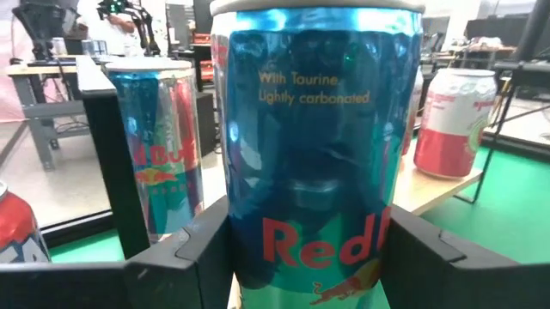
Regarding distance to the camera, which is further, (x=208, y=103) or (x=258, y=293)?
(x=208, y=103)

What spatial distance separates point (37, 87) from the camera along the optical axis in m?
2.237

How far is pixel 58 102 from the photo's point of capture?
2.293 meters

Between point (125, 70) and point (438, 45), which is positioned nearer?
point (125, 70)

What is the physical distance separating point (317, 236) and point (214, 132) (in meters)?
2.780

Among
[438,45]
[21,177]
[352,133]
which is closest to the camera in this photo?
[352,133]

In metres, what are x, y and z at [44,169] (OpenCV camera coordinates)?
(-1.978, 0.107, 2.333)

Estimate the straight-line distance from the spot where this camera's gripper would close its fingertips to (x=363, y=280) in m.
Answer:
0.039

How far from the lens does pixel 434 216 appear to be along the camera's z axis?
0.339m

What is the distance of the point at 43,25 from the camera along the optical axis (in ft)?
8.224

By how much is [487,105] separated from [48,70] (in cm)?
274.4

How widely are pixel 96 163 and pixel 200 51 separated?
5.088 feet

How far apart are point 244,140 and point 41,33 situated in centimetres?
344.3

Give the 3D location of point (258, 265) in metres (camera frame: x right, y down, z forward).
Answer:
(-0.005, 0.029, 0.073)

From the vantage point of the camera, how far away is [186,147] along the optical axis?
0.623 feet

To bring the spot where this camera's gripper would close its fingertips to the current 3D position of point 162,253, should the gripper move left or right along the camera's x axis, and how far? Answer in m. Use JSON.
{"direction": "left", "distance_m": 0.035}

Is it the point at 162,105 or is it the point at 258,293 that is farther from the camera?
the point at 162,105

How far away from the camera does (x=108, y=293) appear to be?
35 millimetres

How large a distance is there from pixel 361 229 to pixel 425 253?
1.6 cm

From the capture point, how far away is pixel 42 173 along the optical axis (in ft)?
7.382

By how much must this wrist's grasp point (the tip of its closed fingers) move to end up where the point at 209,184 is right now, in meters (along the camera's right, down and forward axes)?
(-0.087, 0.011, 0.203)

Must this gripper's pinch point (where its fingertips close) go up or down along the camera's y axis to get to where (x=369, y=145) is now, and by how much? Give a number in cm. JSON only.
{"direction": "up", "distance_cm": 2.1}

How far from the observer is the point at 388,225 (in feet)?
0.265

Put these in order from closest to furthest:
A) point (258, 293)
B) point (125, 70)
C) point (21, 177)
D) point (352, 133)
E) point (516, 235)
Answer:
1. point (352, 133)
2. point (258, 293)
3. point (125, 70)
4. point (516, 235)
5. point (21, 177)

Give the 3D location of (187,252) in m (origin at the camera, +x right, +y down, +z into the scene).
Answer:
(-0.020, 0.021, 0.061)

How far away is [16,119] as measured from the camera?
132.69 inches

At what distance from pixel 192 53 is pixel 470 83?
10.477 ft
